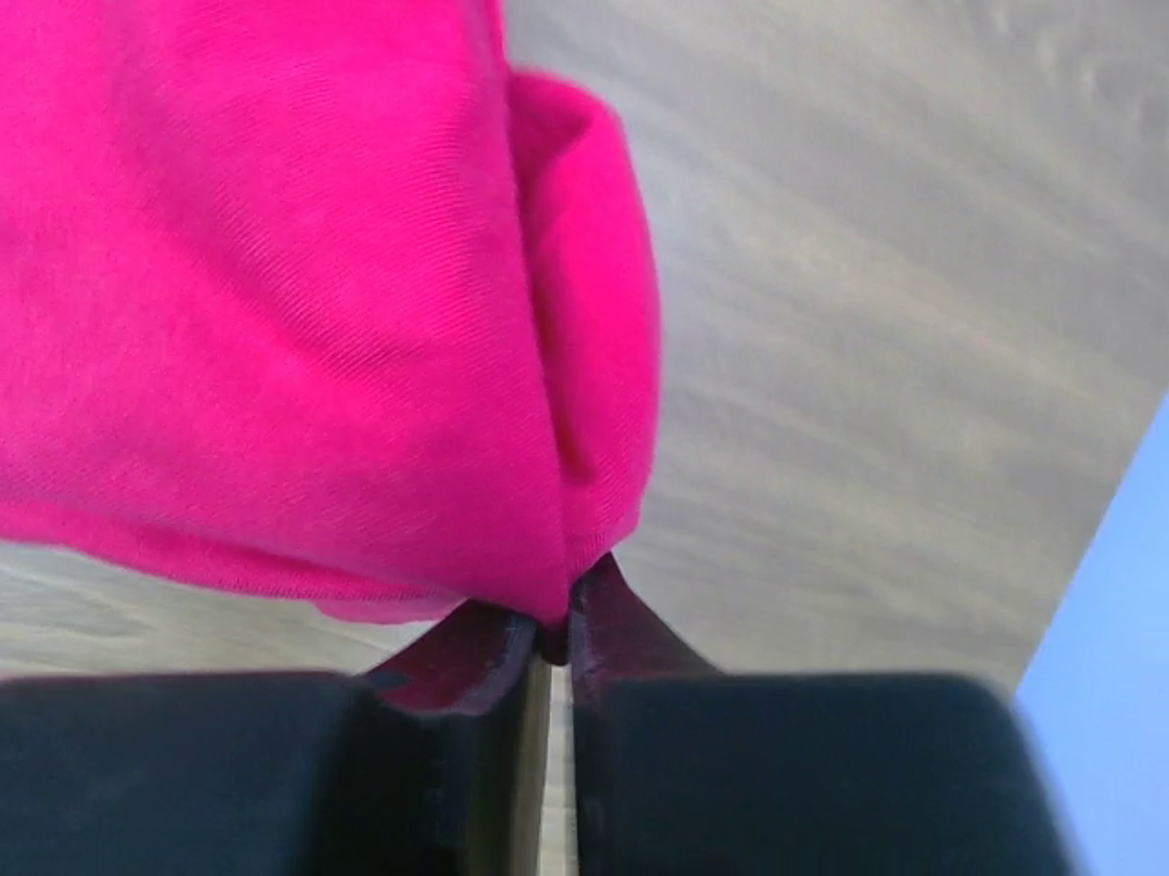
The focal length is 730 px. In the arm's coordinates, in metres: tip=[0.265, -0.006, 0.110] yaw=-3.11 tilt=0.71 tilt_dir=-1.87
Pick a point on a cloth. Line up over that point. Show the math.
Cloth: at (331, 292)
Spot straight below the gripper: (497, 446)
Error right in the image ~ -0.039 m
Error up in the image ~ 0.049 m
Image right, in the arm's axes = (cos(yaw), sin(yaw)) = (cos(-3.11), sin(-3.11)) = (-1.000, -0.032)
Image up, in the arm's axes = (-sin(yaw), cos(yaw)) = (0.032, -1.000)
Move = error right * image right + error up * image up = -0.039 * (-1.000, -0.032) + 0.049 * (0.032, -1.000) = (0.041, -0.048) m
Goal = tip + move = (0.265, -0.006) + (0.041, -0.048) = (0.306, -0.054) m
Length of the move = sqrt(0.041**2 + (-0.048)**2) = 0.063 m
Already lined up (within 0.02 m)? 0.063 >= 0.02, so no
